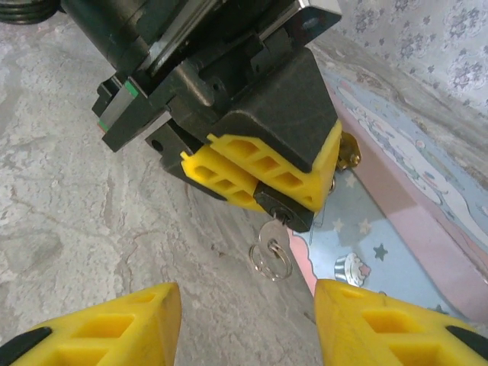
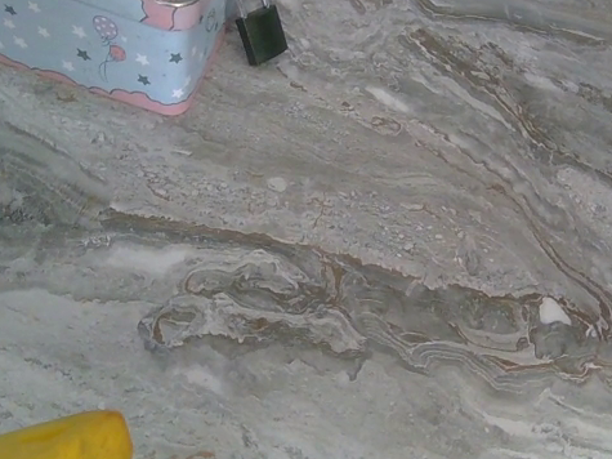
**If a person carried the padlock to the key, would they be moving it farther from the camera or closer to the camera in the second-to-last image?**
farther

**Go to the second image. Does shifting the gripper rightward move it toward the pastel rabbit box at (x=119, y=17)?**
no

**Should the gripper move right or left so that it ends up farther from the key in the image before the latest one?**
left

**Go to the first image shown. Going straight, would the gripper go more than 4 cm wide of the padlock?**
no

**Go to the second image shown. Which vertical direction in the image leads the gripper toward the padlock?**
up

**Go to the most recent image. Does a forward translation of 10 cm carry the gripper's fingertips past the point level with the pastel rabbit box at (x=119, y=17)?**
no

